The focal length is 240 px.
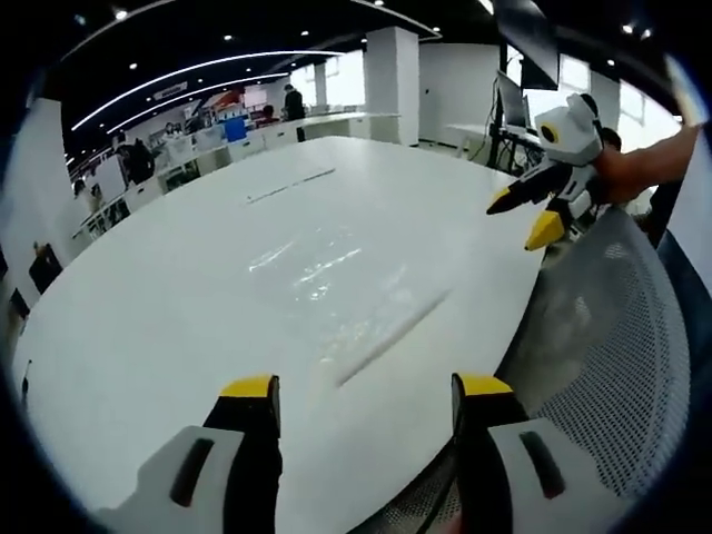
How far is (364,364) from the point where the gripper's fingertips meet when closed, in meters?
0.091

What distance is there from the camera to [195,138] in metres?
1.582

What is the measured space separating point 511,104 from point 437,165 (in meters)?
0.424

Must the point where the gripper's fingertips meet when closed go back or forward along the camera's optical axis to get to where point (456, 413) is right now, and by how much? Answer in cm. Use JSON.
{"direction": "back", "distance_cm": 4.4}

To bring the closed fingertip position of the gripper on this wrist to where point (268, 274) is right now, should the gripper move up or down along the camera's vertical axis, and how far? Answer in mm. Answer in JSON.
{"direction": "up", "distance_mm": 42}

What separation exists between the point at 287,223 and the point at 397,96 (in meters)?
4.003

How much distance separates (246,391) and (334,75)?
6.067m

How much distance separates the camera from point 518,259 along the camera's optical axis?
1.034 ft

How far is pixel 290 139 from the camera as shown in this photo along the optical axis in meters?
2.159

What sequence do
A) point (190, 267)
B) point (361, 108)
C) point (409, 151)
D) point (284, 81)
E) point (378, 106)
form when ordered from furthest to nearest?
point (284, 81) > point (361, 108) > point (378, 106) > point (409, 151) > point (190, 267)

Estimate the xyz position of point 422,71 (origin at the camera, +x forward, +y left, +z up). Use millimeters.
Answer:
(3366, -1204, 3931)

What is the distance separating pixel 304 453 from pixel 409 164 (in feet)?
2.471

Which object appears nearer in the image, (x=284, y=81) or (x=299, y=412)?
(x=299, y=412)

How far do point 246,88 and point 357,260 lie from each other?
6.504m

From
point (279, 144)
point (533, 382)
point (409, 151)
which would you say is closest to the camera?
point (533, 382)

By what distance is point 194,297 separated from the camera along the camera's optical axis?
273mm

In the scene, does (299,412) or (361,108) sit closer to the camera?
(299,412)

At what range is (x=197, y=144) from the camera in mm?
1627

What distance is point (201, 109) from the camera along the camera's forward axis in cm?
327.3

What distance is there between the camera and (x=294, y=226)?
40.2 cm

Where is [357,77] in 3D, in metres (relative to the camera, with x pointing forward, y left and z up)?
(3.711, 0.090, 3.974)

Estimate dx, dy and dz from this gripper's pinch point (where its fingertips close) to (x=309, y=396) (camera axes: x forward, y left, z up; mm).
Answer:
(58, 43, -62)

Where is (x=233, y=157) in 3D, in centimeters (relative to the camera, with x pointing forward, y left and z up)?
(183.1, 123.5, 106.3)

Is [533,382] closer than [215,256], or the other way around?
[533,382]

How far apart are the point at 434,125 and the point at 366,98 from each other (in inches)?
56.64

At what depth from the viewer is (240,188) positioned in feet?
1.947

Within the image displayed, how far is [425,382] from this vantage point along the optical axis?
190mm
